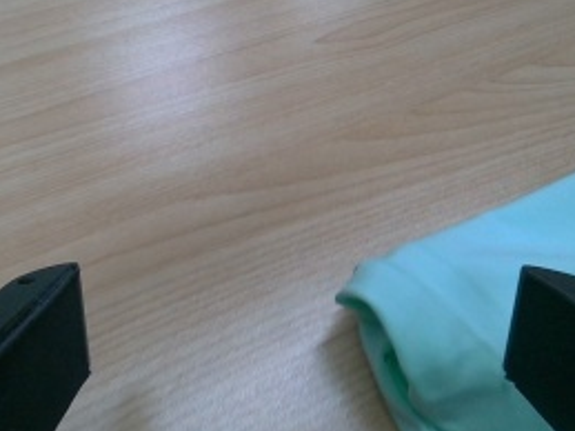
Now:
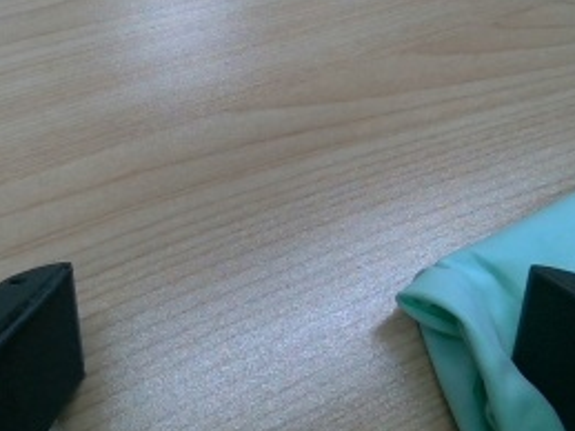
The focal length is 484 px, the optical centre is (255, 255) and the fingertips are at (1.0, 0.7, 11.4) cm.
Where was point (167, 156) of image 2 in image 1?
[136, 241]
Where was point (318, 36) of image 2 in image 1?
[264, 129]
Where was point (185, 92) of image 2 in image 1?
[150, 183]
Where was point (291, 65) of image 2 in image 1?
[240, 156]
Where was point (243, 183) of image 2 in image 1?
[199, 261]
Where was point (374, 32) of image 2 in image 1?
[311, 122]
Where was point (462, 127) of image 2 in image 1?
[385, 203]
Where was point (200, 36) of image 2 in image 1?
[165, 133]
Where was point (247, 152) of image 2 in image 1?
[203, 233]
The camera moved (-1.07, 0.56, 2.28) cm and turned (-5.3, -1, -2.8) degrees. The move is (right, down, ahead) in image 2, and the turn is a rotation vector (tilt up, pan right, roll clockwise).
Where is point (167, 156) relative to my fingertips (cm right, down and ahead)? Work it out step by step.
In image 1: (136, 241)
Lens distortion: small
Corrected for the turn = (136, 241) rotated by (5.3, 1, 2.8) degrees = (146, 190)
Shift in y = 190 − 156 = 34 px
Pixels from centre = 190 − 255 = -65 px
Depth = (focal length × move down − pixels from centre × move ahead) ÷ shift = (484 × 0.56 − (-65) × 2.28) ÷ 34 = (271.04 − (-148.2)) ÷ 34 = 419.24 ÷ 34 = 12.3 cm
Right of the camera = (x − centre x) × depth ÷ focal length = (167 − 255) × 12.3 ÷ 484 = -2.2 cm
Down from the camera = (y − centre y) × depth ÷ focal length = (156 − 255) × 12.3 ÷ 484 = -2.5 cm
From the fingertips = (right, down, depth) − fingertips = (-2.2, -2.5, 12.3) − (1.0, 0.7, 11.4) = (-3.2, -3.2, 0.9) cm
Would closing now pinch that exact spot? no
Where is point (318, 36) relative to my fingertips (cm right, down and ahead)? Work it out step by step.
In image 1: (264, 129)
Lens distortion: small
Corrected for the turn = (264, 129) rotated by (5.3, 1, 2.8) degrees = (280, 81)
Shift in y = 81 − 36 = 45 px
Pixels from centre = 81 − 255 = -174 px
Depth = (focal length × move down − pixels from centre × move ahead) ÷ shift = (484 × 0.56 − (-174) × 2.28) ÷ 45 = (271.04 − (-396.72)) ÷ 45 = 667.76 ÷ 45 = 14.8 cm
Right of the camera = (x − centre x) × depth ÷ focal length = (318 − 255) × 14.8 ÷ 484 = 1.9 cm
Down from the camera = (y − centre y) × depth ÷ focal length = (36 − 255) × 14.8 ÷ 484 = -6.7 cm
From the fingertips = (right, down, depth) − fingertips = (1.9, -6.7, 14.8) − (1.0, 0.7, 11.4) = (0.9, -7.4, 3.4) cm
Would closing now pinch that exact spot? no
